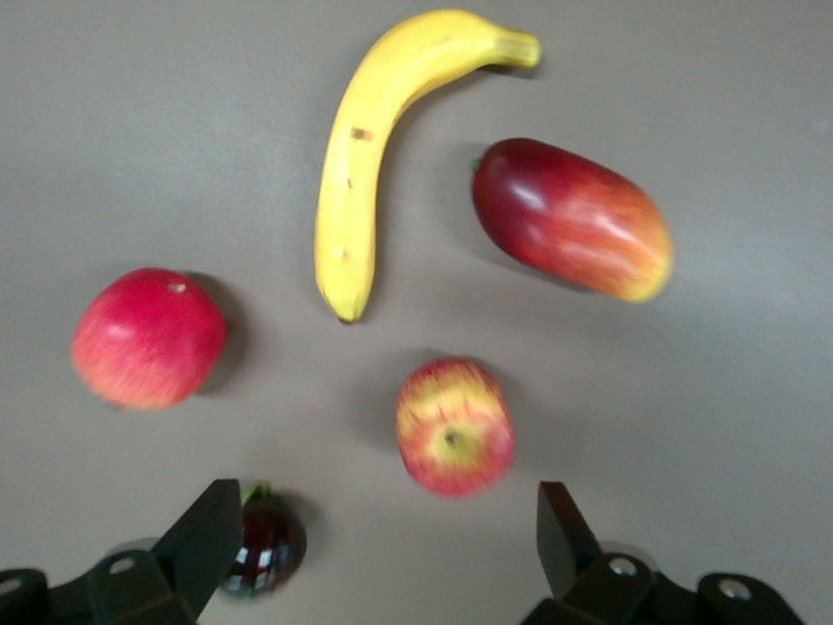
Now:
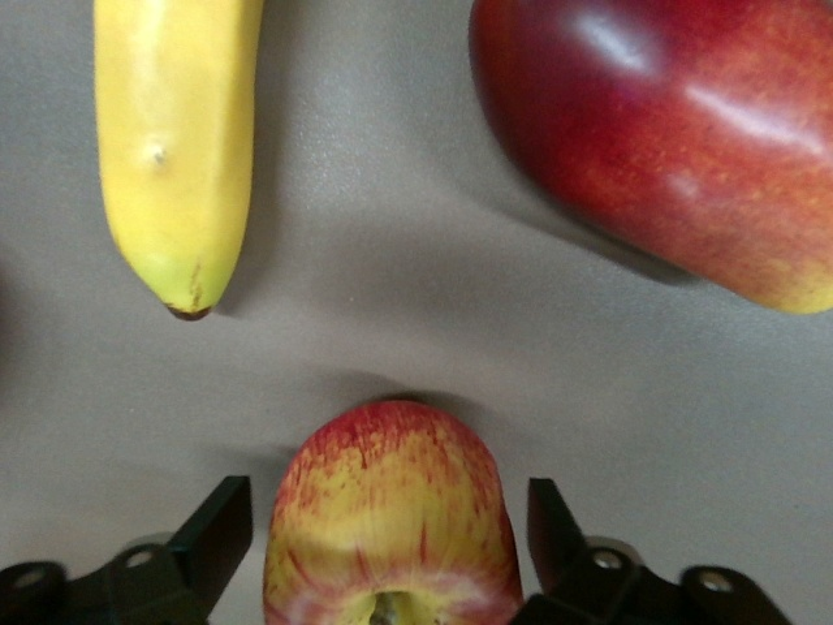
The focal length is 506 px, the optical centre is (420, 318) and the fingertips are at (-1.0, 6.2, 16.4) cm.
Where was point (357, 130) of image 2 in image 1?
[421, 229]
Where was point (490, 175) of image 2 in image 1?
[485, 245]
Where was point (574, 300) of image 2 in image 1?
[531, 303]
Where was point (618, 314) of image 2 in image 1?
[554, 308]
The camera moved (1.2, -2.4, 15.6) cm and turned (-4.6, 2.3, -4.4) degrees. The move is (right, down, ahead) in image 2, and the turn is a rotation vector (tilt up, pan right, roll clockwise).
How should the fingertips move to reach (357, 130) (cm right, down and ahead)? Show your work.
Same point in image 1: (421, 229)
Lens distortion: small
With the camera's turn undone = (421, 229) rotated by (4.6, -2.3, 4.4) degrees = (409, 186)
Parallax in y = 186 - 130 = 56 px
Pixels from centre = 186 - 318 = -132 px
Depth = (focal length * move down - pixels from centre * move ahead) / parallax = (506 * (-2.4) - (-132) * 15.6) / 56 = (-1214.4 - (-2059.2)) / 56 = 844.8 / 56 = 15.1 cm
Right of the camera = (x - centre x) * depth / focal length = (357 - 420) * 15.1 / 506 = -1.9 cm
Down from the camera = (y - centre y) * depth / focal length = (130 - 318) * 15.1 / 506 = -5.6 cm
Offset = (right, down, depth) - fingertips = (-1.9, -5.6, 15.1) - (-1.0, 6.2, 16.4) = (-0.9, -11.8, -1.3) cm
Would the fingertips close on that exact spot? no
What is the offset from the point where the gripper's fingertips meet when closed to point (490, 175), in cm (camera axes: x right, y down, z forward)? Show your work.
Same point in image 1: (485, 245)
Lens distortion: small
With the camera's turn undone = (485, 245) rotated by (4.6, -2.3, 4.4) degrees = (472, 208)
Parallax in y = 208 - 175 = 33 px
Pixels from centre = 208 - 318 = -110 px
Depth = (focal length * move down - pixels from centre * move ahead) / parallax = (506 * (-2.4) - (-110) * 15.6) / 33 = (-1214.4 - (-1716)) / 33 = 501.6 / 33 = 15.2 cm
Right of the camera = (x - centre x) * depth / focal length = (490 - 420) * 15.2 / 506 = 2.1 cm
Down from the camera = (y - centre y) * depth / focal length = (175 - 318) * 15.2 / 506 = -4.3 cm
Offset = (right, down, depth) - fingertips = (2.1, -4.3, 15.2) - (-1.0, 6.2, 16.4) = (3.1, -10.5, -1.2) cm
Would the fingertips close on that exact spot? no
